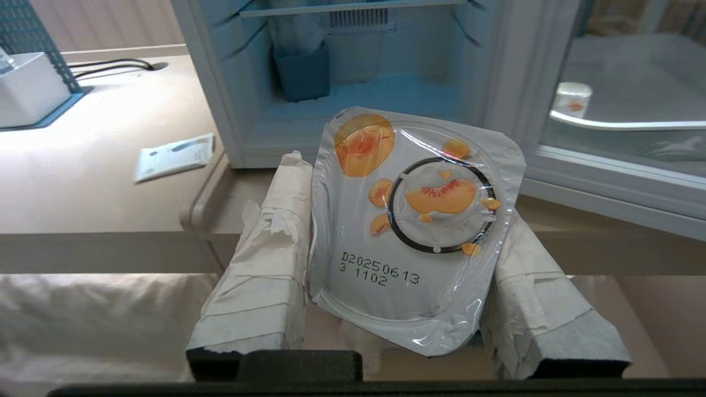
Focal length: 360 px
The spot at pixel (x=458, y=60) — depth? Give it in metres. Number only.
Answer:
0.499
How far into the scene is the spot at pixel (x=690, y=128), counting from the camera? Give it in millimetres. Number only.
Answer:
462
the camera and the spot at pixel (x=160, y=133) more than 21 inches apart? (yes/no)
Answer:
yes
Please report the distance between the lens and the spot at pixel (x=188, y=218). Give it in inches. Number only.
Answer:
17.9
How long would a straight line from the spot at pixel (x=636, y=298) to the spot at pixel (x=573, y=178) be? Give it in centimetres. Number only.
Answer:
66.3
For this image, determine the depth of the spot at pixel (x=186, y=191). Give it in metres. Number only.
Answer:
0.529
